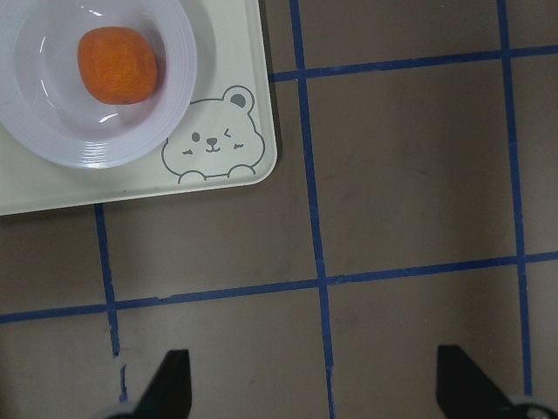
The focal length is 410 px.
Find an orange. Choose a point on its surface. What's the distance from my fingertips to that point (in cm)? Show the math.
Where the fingertips would meet: pixel (310, 355), depth ~ 16.0 cm
Orange: pixel (117, 65), depth ~ 40.2 cm
Ahead = object depth - fingertip depth = 40.2 - 16.0 = 24.2 cm
Right of the fingertips ~ -17.4 cm
Down from the fingertips ~ -20.1 cm
Straight-line distance = sqrt(ahead**2 + right**2 + down**2) = sqrt(24.2**2 + (-17.4)**2 + (-20.1)**2) = 36.0 cm
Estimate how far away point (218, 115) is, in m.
0.457
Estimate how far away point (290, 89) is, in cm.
45.7
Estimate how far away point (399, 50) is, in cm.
45.7
